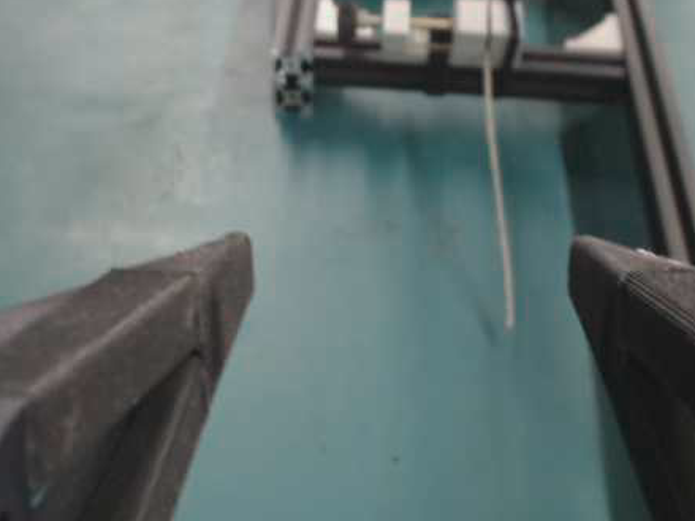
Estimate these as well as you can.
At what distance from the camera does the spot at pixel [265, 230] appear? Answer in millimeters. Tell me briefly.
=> Approximately 434 mm.
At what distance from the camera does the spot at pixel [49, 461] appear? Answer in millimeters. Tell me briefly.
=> Approximately 94 mm.
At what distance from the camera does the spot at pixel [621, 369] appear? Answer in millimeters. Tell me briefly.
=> Approximately 142 mm.
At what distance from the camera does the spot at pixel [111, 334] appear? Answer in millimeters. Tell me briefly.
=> Approximately 110 mm.
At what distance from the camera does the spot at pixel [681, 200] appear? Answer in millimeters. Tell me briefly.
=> Approximately 406 mm.
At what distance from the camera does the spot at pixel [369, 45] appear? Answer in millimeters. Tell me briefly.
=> Approximately 467 mm.
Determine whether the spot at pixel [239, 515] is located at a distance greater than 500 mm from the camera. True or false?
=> False.
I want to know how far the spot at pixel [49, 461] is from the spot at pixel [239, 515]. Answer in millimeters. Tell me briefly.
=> That's roughly 259 mm.
